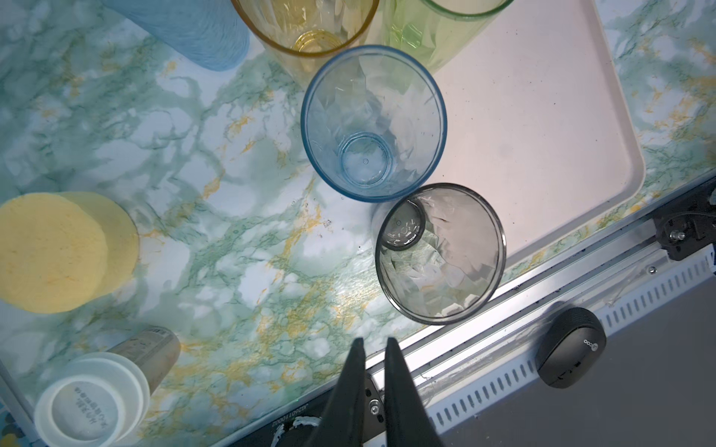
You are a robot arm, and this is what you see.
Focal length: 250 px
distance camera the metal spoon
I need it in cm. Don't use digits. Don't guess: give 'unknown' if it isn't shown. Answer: unknown
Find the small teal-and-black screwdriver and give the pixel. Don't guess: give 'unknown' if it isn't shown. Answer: unknown
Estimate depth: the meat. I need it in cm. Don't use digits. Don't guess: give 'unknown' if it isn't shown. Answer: unknown
